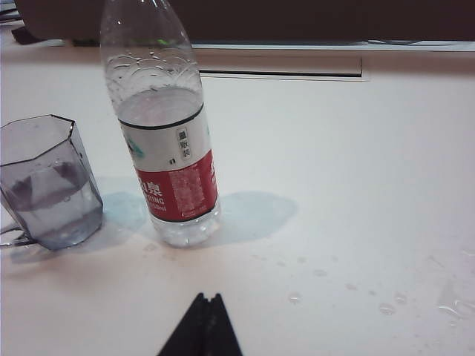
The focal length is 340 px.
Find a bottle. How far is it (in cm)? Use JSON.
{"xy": [149, 62], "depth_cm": 21.1}
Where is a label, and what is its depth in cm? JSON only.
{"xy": [172, 155], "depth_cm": 24.0}
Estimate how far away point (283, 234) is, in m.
0.31
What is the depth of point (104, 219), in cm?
34.1
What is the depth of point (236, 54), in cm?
70.8
